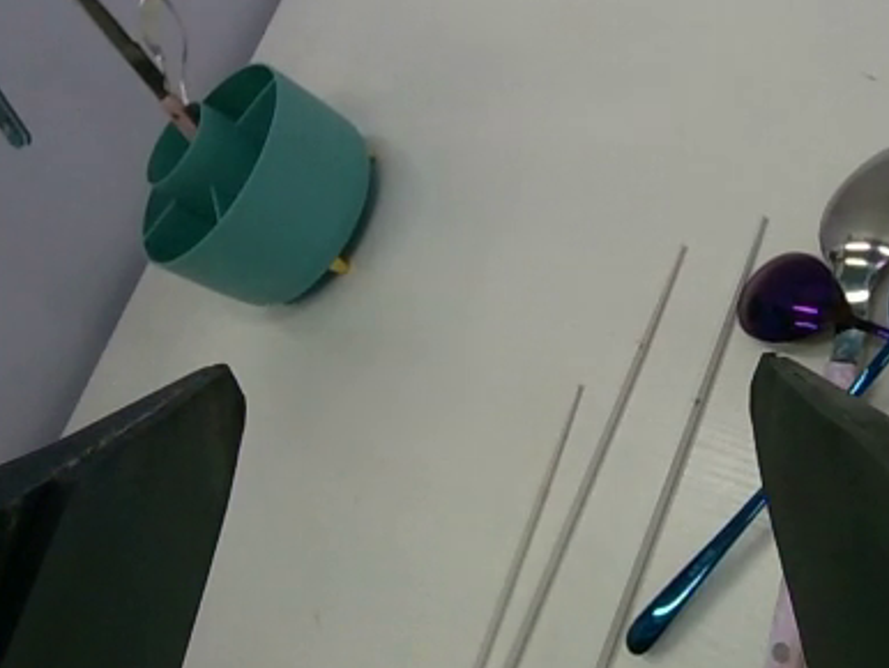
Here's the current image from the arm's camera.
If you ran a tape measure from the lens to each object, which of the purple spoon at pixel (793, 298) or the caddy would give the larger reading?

The caddy

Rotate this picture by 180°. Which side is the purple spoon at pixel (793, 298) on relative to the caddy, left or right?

Left

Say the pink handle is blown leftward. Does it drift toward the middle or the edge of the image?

The middle

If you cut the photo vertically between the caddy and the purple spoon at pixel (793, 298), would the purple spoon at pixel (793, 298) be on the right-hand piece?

Yes

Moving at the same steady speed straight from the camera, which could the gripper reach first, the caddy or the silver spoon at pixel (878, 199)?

The silver spoon

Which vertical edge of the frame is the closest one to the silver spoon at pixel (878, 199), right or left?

Right

